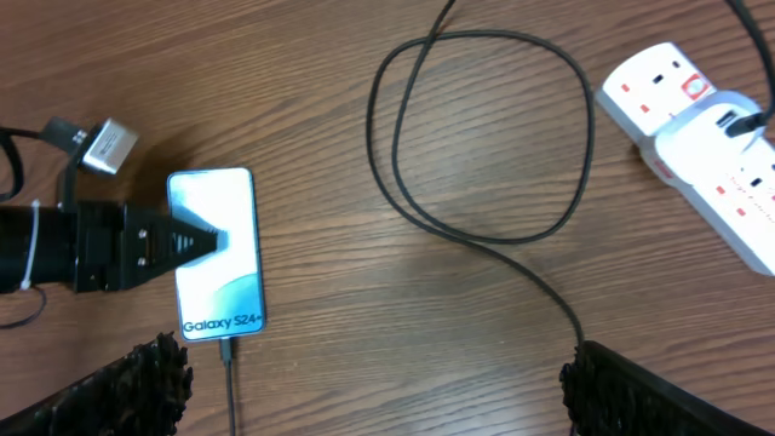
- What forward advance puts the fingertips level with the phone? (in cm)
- 24.6 cm.
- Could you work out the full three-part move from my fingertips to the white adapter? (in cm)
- Should be 21.7 cm to the right, 2.8 cm up and 24.8 cm forward.
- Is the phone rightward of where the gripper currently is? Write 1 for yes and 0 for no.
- 0
